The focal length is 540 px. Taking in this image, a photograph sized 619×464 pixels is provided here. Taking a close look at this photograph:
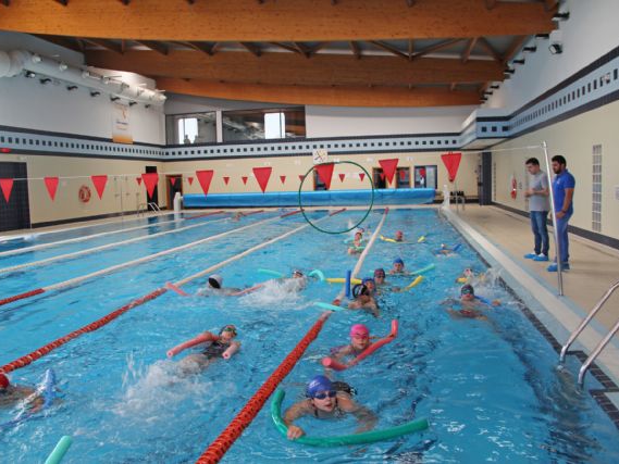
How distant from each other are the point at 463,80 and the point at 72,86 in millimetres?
12263

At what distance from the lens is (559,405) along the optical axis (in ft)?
10.6

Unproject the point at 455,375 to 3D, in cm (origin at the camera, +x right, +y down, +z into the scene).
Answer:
(104, 103, 392)

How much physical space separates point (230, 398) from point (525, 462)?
1851mm

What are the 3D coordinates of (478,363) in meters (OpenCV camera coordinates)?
(1.28, 1.00, 4.16)

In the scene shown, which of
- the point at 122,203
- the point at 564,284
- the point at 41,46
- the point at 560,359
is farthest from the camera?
the point at 122,203

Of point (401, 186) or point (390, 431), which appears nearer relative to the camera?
point (390, 431)

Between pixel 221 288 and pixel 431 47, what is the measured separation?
11850mm

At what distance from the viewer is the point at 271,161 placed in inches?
923

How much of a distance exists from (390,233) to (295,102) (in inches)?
423

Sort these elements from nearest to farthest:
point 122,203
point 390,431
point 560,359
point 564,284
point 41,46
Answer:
point 390,431
point 560,359
point 564,284
point 41,46
point 122,203

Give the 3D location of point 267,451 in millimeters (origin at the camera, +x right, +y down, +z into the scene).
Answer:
(-225, 1163, 2872)

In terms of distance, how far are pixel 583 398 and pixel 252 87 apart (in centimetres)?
1962

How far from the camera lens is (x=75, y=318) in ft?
19.1

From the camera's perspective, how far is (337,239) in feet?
38.4

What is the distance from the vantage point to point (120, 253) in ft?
33.6

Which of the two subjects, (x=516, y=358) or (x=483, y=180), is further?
(x=483, y=180)

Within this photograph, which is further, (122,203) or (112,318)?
(122,203)

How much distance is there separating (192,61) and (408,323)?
48.9ft

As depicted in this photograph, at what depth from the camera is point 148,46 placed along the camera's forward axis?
17.2 metres

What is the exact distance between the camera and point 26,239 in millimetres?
12911

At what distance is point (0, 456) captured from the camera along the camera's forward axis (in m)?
2.91

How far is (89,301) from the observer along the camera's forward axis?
21.5ft
